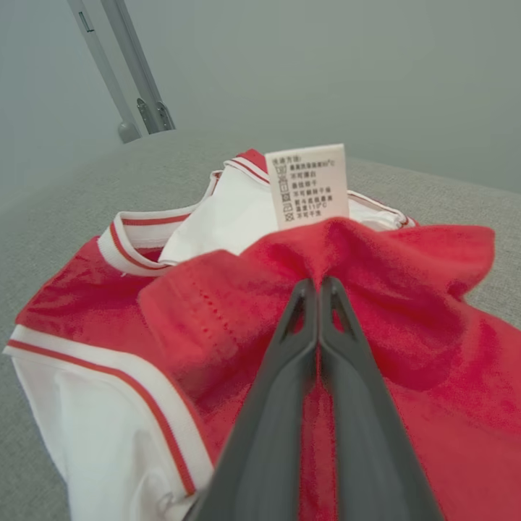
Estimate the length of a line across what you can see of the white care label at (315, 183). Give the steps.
True size ~ 2.6 cm
Opposite edges: (271, 191), (346, 179)
Size in pixels = sqrt((346 - 271)**2 + (191 - 179)**2) = 76 px
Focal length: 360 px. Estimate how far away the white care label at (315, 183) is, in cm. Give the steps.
Depth = focal length * true size / size in pixels = 360 * 2.6 / 76 = 12.3 cm
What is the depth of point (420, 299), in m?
0.111
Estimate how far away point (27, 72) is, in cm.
62.1
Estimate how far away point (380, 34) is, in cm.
51.5
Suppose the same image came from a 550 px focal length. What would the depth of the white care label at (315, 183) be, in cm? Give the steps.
Depth = focal length * true size / size in pixels = 550 * 2.6 / 76 = 18.8 cm
